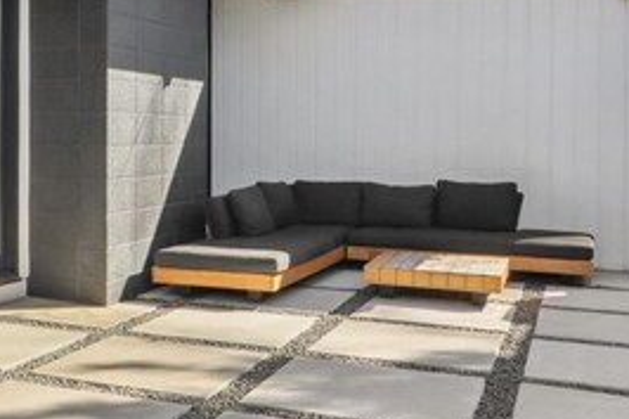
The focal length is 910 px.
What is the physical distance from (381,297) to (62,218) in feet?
7.13

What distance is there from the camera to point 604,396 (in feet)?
13.2

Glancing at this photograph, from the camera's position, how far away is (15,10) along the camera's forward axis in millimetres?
5473

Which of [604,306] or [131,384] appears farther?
[604,306]

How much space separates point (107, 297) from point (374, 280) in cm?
175

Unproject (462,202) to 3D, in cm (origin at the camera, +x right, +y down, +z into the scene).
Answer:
(115, -6, 762)

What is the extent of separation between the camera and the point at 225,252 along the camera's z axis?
5976 millimetres

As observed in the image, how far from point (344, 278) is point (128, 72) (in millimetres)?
2301

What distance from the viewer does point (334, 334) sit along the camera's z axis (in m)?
5.00

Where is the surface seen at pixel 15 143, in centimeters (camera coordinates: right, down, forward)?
(-189, -42, 552)

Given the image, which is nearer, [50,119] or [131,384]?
[131,384]

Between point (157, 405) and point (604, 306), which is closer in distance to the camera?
point (157, 405)

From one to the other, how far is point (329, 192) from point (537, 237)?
1669mm

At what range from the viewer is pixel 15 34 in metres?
5.48

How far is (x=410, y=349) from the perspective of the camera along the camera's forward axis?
4748 mm

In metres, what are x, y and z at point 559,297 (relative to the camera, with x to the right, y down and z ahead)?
(1.59, 0.58, 6.50)

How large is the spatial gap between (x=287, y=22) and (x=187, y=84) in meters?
1.40

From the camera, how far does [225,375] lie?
408 centimetres

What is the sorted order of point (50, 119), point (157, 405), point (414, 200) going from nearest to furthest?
point (157, 405)
point (50, 119)
point (414, 200)

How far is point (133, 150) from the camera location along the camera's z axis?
19.4 ft

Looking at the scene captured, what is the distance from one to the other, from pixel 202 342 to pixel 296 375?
31.4 inches

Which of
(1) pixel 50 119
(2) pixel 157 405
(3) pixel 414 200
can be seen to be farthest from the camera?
(3) pixel 414 200

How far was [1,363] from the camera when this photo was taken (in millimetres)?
4057
